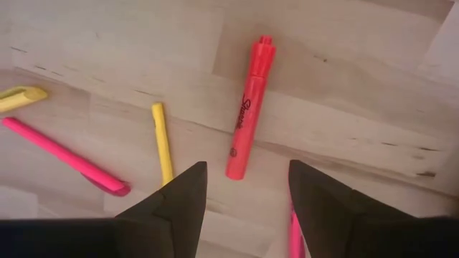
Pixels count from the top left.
Q1. If I want to set a napkin beside the pink-red Sharpie marker seen at 107,183 on the side away from the red marker seen at 263,50, which side of the pink-red Sharpie marker seen at 107,183 is that in the image, left or right?
A1. left

Q2. To slide the yellow marker seen at 19,96 to the horizontal centre of the photo, which way should it move, right or left?
A2. right

Q3. Using screen coordinates where y increases downward, is the dy needed to move a cursor from the pink-red Sharpie marker seen at 107,183 to the yellow marker seen at 19,96 positive or negative?
A3. negative

